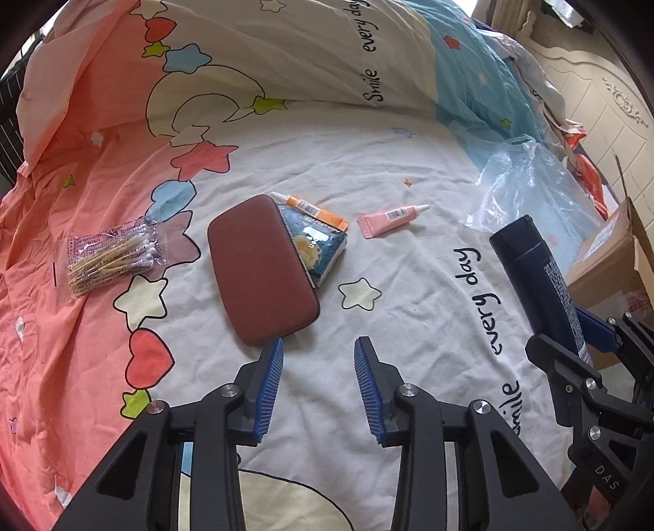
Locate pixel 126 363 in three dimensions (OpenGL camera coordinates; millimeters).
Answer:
(-152, -66, -149)

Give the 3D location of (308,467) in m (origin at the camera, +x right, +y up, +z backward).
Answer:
(-0.006, -0.127, -0.136)

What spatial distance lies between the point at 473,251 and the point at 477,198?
8.4cm

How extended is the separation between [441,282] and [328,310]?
10.7 centimetres

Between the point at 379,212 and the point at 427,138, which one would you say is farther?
the point at 427,138

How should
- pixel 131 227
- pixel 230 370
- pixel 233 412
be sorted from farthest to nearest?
pixel 131 227 > pixel 230 370 > pixel 233 412

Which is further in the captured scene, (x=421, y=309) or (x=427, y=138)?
(x=427, y=138)

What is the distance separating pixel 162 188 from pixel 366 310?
24.2cm

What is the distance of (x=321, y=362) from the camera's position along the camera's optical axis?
16.9cm

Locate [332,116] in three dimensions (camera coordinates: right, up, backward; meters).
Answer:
(0.022, 0.237, -0.310)

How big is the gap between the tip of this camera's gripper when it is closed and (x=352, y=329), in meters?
0.06

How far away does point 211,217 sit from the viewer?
214 mm

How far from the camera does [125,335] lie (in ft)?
0.52

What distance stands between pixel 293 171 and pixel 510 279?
0.733 feet

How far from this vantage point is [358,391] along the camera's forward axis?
0.16 meters

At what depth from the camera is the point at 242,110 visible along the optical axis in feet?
0.99

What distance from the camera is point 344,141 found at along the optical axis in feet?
0.93

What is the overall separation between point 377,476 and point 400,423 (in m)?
0.12

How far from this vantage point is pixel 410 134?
1.035 ft

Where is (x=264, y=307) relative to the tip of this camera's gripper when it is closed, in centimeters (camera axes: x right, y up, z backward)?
(-3.5, 1.6, -3.6)

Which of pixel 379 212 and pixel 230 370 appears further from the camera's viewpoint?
pixel 379 212

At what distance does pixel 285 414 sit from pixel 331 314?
8.0cm

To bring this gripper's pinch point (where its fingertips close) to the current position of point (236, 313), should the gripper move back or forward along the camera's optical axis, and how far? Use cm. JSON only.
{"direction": "forward", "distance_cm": 3.7}

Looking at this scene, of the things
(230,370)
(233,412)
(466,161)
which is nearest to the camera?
(233,412)

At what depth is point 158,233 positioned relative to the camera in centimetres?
19.7

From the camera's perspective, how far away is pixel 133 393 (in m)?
0.14

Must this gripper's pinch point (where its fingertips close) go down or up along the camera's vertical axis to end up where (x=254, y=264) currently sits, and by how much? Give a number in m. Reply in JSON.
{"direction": "up", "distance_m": 0.045}
